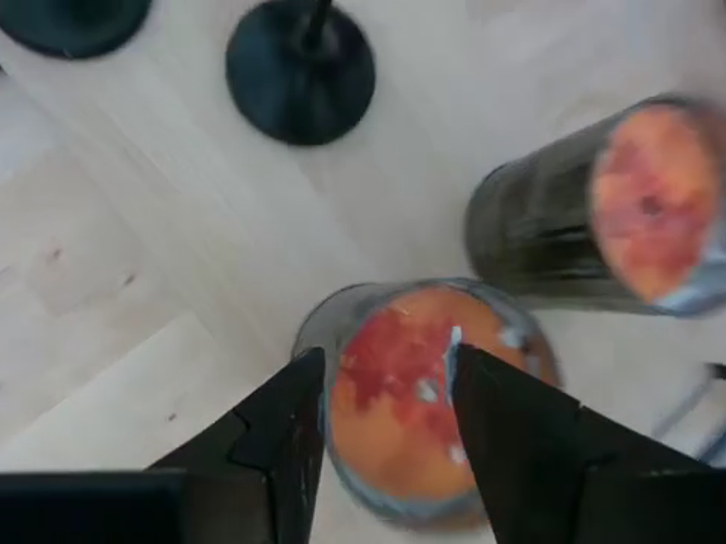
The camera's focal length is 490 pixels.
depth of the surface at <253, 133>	21.7 centimeters.
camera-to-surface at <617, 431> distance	6.7 centimeters.
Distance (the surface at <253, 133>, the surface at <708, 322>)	44.7 centimeters.
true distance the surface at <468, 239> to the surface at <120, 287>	24.1 centimeters.
